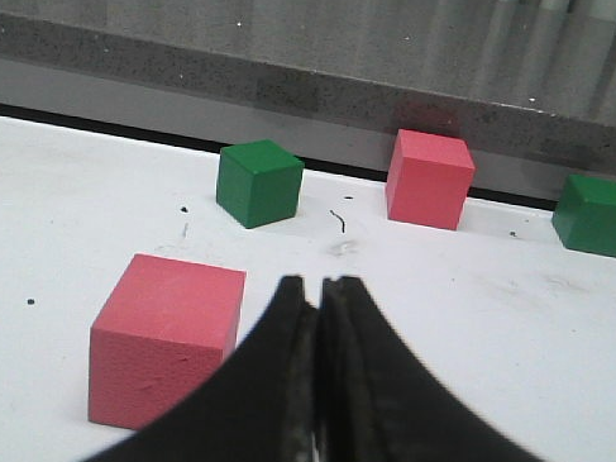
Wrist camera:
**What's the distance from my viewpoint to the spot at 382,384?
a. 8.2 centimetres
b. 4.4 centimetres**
a. 8.2 centimetres

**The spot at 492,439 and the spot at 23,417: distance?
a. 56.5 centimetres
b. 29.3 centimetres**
b. 29.3 centimetres

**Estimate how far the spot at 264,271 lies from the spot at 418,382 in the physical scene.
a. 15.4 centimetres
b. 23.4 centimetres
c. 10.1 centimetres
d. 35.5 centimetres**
d. 35.5 centimetres

